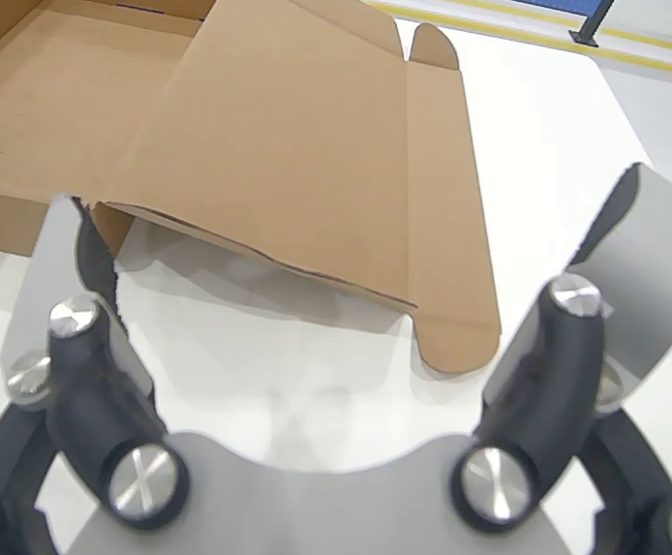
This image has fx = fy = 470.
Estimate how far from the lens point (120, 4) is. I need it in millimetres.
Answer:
Approx. 449 millimetres.
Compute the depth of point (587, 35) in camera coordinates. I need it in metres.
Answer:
Approx. 2.241 metres.
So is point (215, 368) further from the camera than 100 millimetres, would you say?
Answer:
Yes.
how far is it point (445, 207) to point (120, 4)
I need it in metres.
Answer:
Approx. 0.410 metres.
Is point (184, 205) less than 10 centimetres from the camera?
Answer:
No.
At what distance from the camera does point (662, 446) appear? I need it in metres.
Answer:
Approx. 0.310 metres.
